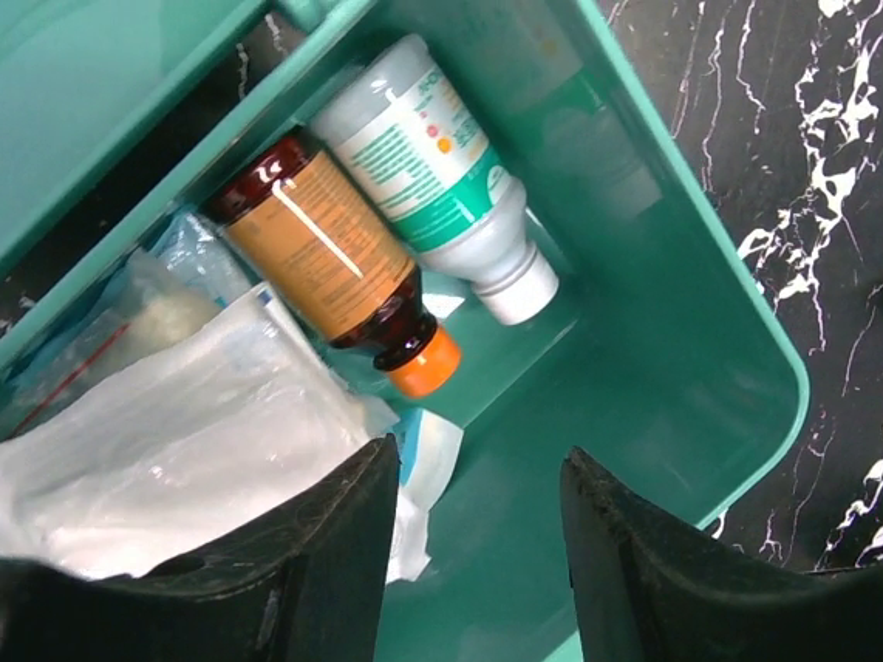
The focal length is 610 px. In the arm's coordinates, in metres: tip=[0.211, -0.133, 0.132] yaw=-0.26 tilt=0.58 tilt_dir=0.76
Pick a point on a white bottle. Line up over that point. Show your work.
White bottle: pixel (396, 127)
Spot straight below the gripper: (409, 348)
Offset right in the picture ≈ -0.003 m
Offset up in the picture ≈ 0.075 m
Picture right, in the arm's axes = (cos(yaw), sin(yaw)) = (cos(-0.26), sin(-0.26)) = (0.966, -0.257)
Picture up, in the arm's axes = (-sin(yaw), cos(yaw)) = (0.257, 0.966)
Move = offset right × picture right + offset up × picture up = -0.003 × (0.966, -0.257) + 0.075 × (0.257, 0.966) = (0.016, 0.073) m
Target = tip + move = (0.211, -0.133) + (0.016, 0.073) = (0.227, -0.060) m
Length of the move = √(0.016² + 0.073²) = 0.075 m
Lined up before the move (within 0.02 m)? 0.075 ≥ 0.02, so no
